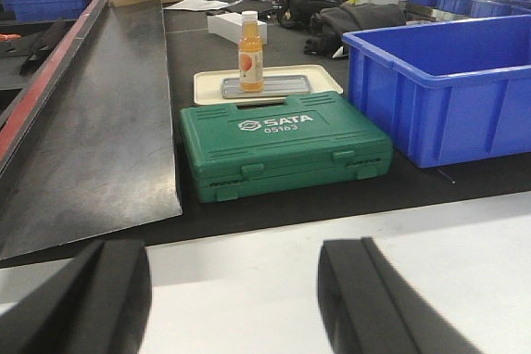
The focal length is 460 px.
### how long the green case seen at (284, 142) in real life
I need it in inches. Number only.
13.0

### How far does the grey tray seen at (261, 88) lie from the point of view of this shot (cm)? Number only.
118.6

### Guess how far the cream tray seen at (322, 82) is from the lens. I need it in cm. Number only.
122.4

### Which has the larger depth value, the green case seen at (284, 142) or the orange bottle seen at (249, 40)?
orange bottle

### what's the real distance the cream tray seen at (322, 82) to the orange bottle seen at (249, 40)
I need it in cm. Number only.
23.3

